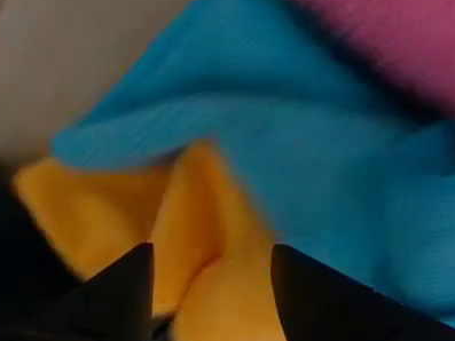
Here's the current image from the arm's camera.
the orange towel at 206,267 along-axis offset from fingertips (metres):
0.02
